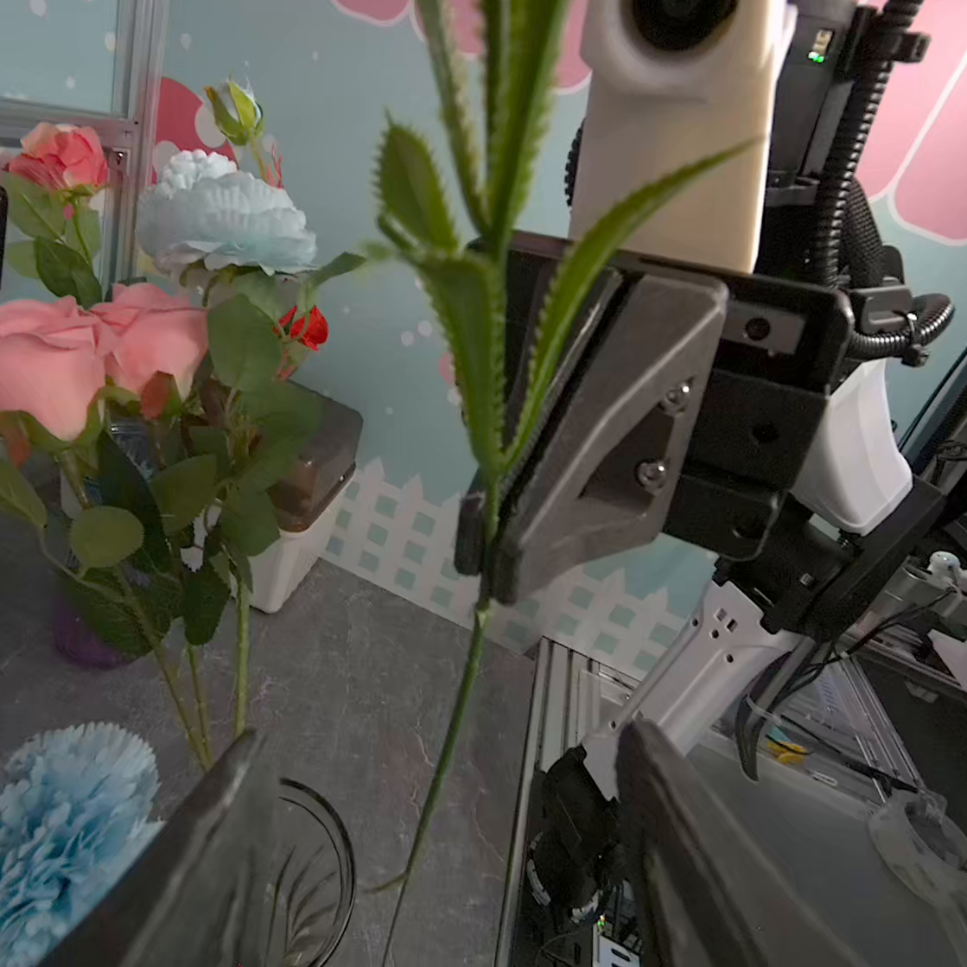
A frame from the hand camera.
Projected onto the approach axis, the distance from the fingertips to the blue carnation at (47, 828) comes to 34 mm.
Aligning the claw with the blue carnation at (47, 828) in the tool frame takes 109 mm left and 75 mm down.
